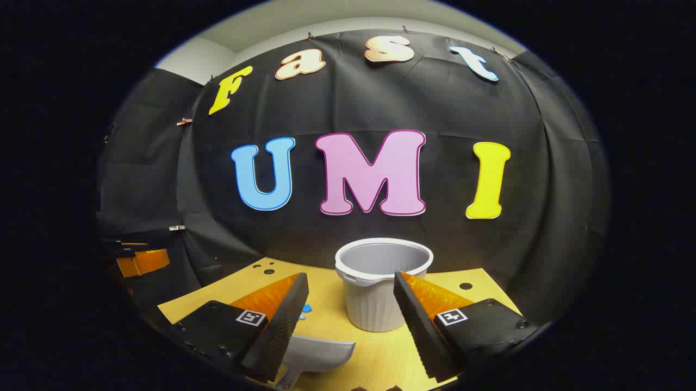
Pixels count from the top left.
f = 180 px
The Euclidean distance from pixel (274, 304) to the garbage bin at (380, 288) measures twenty-two centimetres.
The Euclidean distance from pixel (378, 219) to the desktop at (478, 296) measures forty-five centimetres.
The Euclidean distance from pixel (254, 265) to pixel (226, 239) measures twenty-one centimetres.
